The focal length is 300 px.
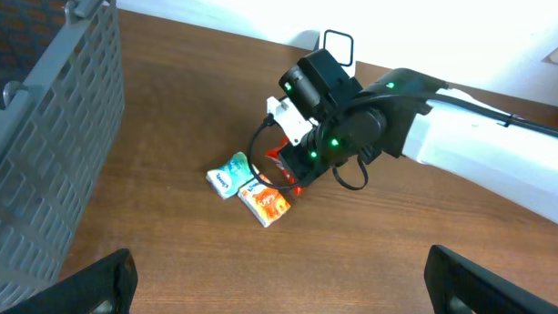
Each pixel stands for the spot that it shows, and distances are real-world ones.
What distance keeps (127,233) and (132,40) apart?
0.418 m

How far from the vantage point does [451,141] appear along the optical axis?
9.92 inches

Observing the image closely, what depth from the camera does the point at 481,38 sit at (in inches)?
28.70

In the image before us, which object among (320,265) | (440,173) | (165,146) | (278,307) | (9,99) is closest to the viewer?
(9,99)

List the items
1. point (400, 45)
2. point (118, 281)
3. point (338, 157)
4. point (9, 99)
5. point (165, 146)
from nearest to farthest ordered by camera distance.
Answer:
point (118, 281), point (9, 99), point (338, 157), point (165, 146), point (400, 45)

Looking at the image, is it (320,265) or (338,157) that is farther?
(320,265)

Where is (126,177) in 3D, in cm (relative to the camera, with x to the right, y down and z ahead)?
(-24.5, 3.4, 47.5)

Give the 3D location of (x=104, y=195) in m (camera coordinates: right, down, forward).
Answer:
(-0.267, 0.059, 0.453)

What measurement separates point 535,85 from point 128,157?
3.598 ft

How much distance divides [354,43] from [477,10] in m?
0.294

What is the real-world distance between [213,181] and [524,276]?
62.5 centimetres

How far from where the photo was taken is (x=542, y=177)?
0.218 m

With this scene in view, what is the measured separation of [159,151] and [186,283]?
0.224m

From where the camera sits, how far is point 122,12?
663 mm

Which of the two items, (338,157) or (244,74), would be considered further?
(244,74)

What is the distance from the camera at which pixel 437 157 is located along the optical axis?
26.7cm

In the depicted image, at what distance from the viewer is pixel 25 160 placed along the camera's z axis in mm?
241

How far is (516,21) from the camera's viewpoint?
691mm

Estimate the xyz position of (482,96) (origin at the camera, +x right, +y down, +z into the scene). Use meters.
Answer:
(0.596, -0.176, 0.849)

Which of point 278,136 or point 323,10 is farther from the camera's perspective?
point 323,10

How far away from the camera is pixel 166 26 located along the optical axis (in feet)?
2.212

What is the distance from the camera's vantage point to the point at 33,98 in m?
0.229

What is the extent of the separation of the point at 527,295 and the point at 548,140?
224 mm
